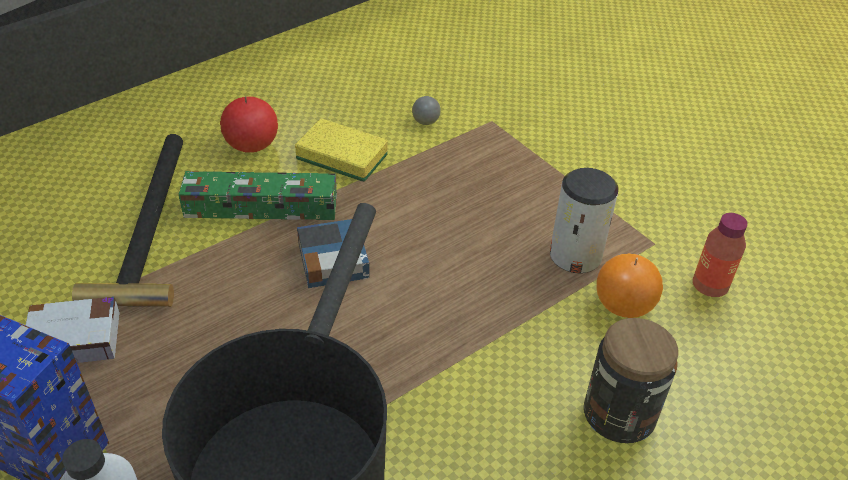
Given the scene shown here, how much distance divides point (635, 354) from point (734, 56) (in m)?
0.82

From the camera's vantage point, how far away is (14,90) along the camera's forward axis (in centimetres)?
121.4

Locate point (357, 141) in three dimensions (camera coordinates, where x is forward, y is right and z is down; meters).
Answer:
(1.209, -0.094, -0.139)

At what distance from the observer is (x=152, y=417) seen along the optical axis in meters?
0.90

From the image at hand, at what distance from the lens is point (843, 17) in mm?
1559

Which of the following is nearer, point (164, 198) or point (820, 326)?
point (820, 326)

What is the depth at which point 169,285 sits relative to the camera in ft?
3.29

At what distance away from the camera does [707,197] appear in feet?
3.89

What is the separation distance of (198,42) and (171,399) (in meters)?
0.76

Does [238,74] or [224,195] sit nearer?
[224,195]

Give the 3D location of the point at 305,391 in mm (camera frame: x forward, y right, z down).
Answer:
(907, -125, 160)

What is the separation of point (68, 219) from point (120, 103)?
0.26 m

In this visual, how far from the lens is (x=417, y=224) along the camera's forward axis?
1129 millimetres

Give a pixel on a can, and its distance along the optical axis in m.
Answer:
(583, 219), 1.005 m

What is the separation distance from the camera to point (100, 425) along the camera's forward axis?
2.798 ft

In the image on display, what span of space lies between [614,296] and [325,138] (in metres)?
0.47

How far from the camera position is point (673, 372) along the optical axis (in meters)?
0.84
